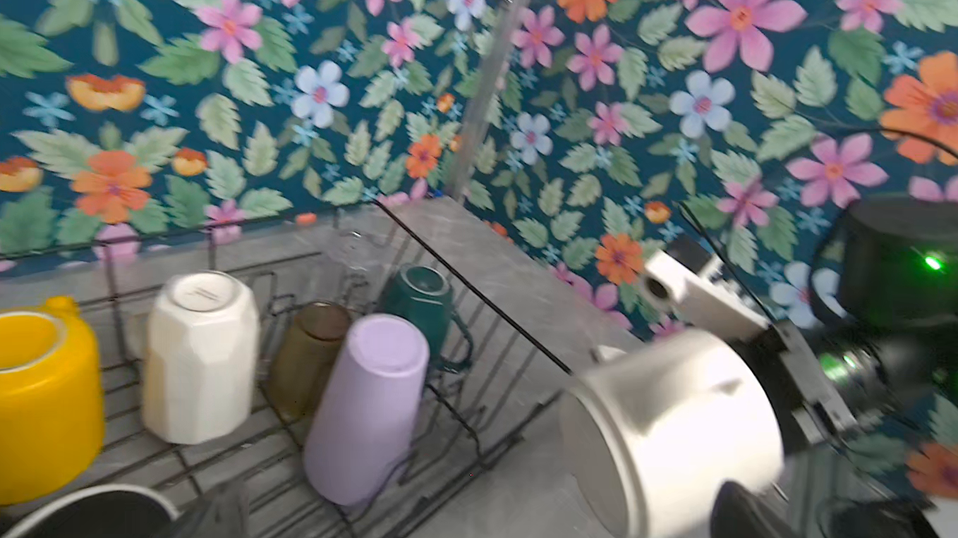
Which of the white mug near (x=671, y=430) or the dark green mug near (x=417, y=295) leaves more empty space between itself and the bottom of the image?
the dark green mug
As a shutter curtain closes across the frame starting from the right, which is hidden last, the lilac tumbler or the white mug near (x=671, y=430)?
the lilac tumbler
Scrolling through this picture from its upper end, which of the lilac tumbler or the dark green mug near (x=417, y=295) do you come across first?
the dark green mug
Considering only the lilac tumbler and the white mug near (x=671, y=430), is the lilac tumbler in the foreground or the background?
the background
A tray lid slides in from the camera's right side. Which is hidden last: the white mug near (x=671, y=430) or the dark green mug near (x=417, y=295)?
the dark green mug
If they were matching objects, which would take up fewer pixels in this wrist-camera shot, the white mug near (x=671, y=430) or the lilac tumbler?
the lilac tumbler
